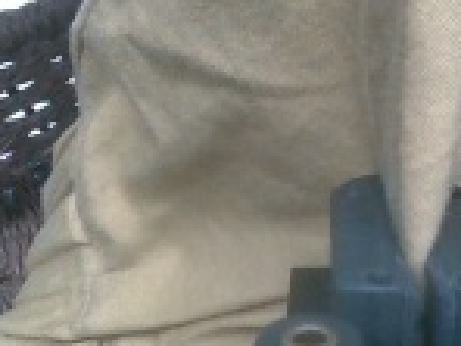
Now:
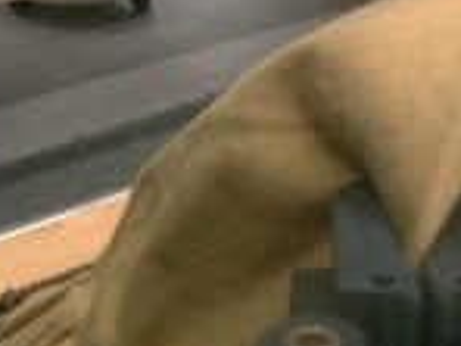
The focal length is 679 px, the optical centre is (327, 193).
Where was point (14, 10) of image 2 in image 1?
out of view
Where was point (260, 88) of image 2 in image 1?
moved
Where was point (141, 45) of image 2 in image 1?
out of view
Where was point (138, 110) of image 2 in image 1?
out of view
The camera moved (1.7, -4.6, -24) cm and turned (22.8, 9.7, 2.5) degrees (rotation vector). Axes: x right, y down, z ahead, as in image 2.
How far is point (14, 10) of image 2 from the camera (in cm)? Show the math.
In image 1: out of view, so can't triangulate
Estimated depth ≈ 200.4 cm
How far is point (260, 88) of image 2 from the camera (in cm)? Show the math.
In image 1: it moved, so can't triangulate
Estimated depth ≈ 12.8 cm
